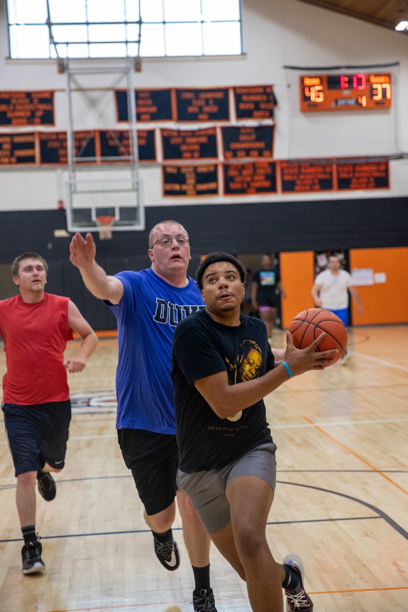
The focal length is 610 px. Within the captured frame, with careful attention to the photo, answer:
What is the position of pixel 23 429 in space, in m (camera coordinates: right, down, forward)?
(-1.08, 0.74, 3.65)

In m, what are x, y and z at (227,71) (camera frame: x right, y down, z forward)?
(0.65, -6.47, 16.77)

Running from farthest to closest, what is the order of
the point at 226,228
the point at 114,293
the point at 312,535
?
the point at 226,228 > the point at 312,535 > the point at 114,293

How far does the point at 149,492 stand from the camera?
3094 millimetres

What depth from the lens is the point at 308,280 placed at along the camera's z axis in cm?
1736

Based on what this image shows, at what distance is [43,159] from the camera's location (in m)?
16.4

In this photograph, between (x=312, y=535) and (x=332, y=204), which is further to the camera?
(x=332, y=204)

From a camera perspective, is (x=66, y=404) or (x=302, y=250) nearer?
(x=66, y=404)

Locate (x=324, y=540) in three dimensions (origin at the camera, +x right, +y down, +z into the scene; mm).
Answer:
(717, 1394, 3601)

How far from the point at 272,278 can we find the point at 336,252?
4043 mm

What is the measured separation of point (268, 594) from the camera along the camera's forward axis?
2103 millimetres

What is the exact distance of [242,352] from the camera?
2.41 m

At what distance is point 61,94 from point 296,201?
706 cm

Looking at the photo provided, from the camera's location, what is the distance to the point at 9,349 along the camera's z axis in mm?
3806

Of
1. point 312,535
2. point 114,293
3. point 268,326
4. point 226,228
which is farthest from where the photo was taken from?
point 226,228

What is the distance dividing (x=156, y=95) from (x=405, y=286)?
29.0 feet

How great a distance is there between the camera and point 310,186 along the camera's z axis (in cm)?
1713

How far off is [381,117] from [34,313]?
1555cm

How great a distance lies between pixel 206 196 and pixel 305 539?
14004 mm

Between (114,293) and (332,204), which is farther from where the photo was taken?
(332,204)

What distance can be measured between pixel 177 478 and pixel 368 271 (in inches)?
621

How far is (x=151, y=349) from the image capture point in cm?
310

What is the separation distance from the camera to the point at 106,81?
16.3 metres
